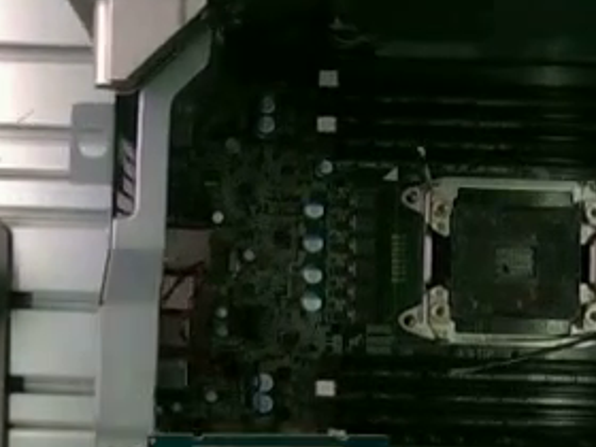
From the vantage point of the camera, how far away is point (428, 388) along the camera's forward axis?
38.5 centimetres

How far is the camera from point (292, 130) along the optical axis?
1.263ft

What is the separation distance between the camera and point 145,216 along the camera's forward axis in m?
0.246

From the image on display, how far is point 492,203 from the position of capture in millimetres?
391

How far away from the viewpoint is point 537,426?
15.30 inches

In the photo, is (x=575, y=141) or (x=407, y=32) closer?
(x=407, y=32)

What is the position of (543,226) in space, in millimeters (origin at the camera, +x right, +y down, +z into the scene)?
(110, 1, 392)

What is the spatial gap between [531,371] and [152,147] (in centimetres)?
22.3

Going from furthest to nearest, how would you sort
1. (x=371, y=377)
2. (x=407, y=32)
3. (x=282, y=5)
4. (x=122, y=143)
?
(x=371, y=377) → (x=407, y=32) → (x=282, y=5) → (x=122, y=143)

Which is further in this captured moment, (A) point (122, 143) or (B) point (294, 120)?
(B) point (294, 120)

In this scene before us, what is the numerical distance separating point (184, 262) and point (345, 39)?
0.118 metres

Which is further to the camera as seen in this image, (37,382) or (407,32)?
(37,382)

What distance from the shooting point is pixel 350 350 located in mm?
384

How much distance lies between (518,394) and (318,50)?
17.8 centimetres

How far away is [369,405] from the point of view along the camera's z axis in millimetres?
382

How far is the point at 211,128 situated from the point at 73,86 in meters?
0.074

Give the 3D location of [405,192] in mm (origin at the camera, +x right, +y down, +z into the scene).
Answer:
(48, -14, 389)

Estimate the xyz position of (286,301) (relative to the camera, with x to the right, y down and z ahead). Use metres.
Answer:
(-0.006, 0.035, 0.382)

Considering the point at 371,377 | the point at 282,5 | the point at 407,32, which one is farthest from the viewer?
the point at 371,377

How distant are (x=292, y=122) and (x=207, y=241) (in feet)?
0.233

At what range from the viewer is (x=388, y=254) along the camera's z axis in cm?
38.7

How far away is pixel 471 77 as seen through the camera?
39.4cm

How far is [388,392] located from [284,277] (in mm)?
69
